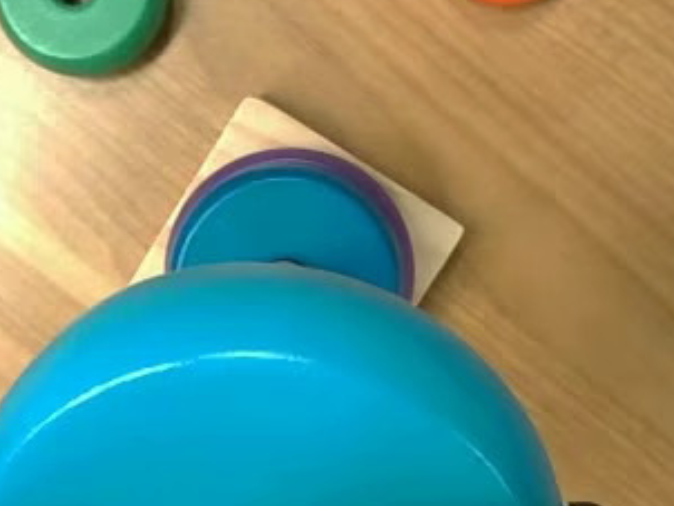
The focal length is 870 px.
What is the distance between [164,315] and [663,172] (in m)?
0.26

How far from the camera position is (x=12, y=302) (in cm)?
30.1

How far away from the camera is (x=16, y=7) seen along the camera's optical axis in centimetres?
27.0

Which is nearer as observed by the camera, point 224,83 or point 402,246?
point 402,246

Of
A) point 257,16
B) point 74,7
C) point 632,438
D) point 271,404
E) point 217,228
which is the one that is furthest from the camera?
point 632,438

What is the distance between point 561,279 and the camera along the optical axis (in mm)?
309

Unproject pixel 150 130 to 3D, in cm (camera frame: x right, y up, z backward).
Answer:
(-6.5, 4.3, -29.6)

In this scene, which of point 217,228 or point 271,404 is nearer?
point 271,404

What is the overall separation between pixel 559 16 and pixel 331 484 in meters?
0.25

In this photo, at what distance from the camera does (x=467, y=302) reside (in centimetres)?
30.8

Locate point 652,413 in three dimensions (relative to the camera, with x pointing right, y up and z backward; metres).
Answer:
(0.110, -0.057, -0.316)

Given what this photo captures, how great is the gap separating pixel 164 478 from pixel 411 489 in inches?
0.85

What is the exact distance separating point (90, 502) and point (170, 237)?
0.19m

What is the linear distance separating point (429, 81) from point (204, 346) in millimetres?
238

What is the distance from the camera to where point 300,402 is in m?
0.07

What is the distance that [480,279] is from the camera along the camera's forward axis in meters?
0.31

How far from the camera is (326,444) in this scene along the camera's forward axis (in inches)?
2.94

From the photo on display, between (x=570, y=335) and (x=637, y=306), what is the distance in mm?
25

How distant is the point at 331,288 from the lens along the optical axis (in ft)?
0.27

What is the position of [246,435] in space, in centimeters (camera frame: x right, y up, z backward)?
(-0.8, -1.6, -7.4)

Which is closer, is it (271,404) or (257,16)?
(271,404)

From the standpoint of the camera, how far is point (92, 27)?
27.2 cm

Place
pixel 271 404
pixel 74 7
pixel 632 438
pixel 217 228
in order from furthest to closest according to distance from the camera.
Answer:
pixel 632 438 → pixel 74 7 → pixel 217 228 → pixel 271 404
